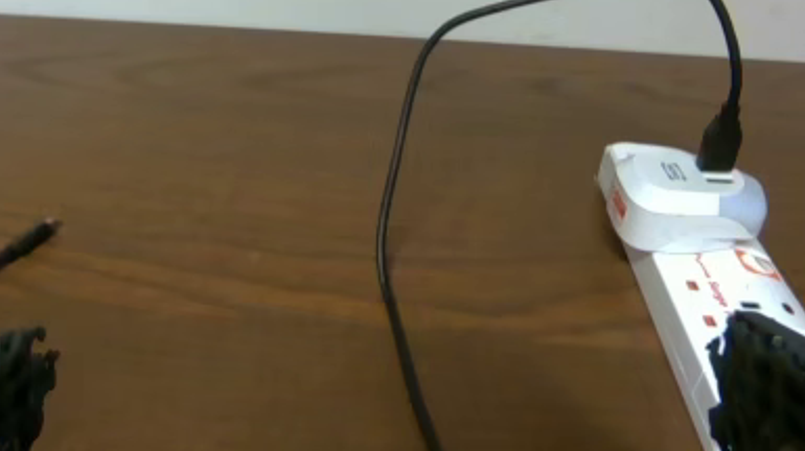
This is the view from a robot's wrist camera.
Determine whether the black plug at [718, 151] is within 6 in of the end-effector fingertips.
A. No
B. Yes
A.
